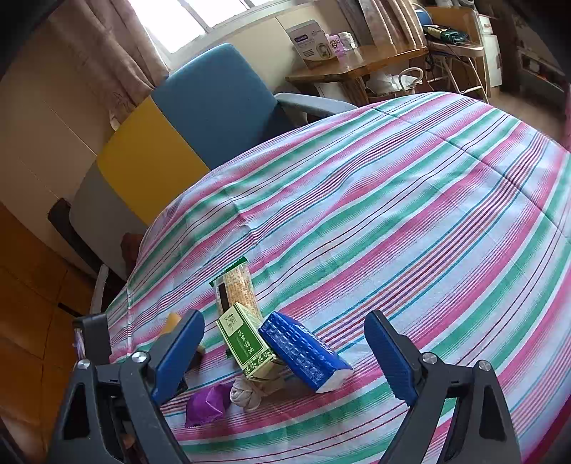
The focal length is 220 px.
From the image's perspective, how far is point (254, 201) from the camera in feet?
1.148

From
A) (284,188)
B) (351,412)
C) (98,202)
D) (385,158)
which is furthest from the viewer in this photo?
(98,202)

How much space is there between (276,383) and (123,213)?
0.966 meters

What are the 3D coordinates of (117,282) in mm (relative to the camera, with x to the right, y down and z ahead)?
(-909, 182, 944)

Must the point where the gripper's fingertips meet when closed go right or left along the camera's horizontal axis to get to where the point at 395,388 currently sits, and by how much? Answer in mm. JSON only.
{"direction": "right", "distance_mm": 45}

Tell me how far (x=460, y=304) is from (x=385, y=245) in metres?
0.100

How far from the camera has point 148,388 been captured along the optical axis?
56 mm

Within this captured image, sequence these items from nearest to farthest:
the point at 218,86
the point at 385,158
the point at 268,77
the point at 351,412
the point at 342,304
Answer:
the point at 351,412, the point at 342,304, the point at 385,158, the point at 218,86, the point at 268,77

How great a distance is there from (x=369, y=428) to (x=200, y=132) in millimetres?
909

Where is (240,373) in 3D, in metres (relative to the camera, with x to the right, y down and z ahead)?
(-0.047, 0.135, 0.210)

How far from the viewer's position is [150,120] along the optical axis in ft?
2.058

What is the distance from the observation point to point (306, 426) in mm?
149

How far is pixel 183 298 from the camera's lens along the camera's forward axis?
0.323m

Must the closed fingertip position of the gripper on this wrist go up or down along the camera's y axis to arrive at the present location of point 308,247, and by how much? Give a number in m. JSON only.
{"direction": "up", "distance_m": 0.039}

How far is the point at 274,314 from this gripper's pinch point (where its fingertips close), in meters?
0.048

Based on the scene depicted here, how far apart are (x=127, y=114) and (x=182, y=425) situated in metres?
1.169

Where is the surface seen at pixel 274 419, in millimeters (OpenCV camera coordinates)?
(-9, 163, 164)

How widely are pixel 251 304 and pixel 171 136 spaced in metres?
0.771

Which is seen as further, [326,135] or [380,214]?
[326,135]

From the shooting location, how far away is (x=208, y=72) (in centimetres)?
59.4

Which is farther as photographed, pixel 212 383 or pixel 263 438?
pixel 212 383

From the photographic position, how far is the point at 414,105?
30.8 centimetres

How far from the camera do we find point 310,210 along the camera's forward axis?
289 millimetres

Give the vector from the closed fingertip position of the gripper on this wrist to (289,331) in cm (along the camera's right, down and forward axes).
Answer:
(0.3, 2.6, 2.9)

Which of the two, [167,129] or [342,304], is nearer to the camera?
[342,304]

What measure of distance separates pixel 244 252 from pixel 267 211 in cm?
7.4

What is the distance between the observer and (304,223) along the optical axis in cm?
28.0
